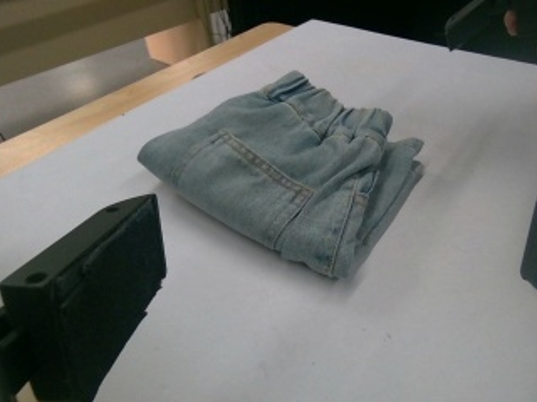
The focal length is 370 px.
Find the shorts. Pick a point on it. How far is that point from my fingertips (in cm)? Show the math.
Where the fingertips would meet: at (336, 207), depth: about 11.2 cm
Shorts: at (284, 183), depth: about 26.7 cm
Forward = object depth - fingertip depth = 26.7 - 11.2 = 15.5 cm
Right of the fingertips: about -2.4 cm
Down from the fingertips: about -1.5 cm
Distance = sqrt(forward^2 + right^2 + down^2) = sqrt(15.5^2 + (-2.4)^2 + (-1.5)^2) = 15.8 cm
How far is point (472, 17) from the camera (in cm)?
28.3
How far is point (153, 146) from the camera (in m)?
0.296
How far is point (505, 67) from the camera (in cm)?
49.3
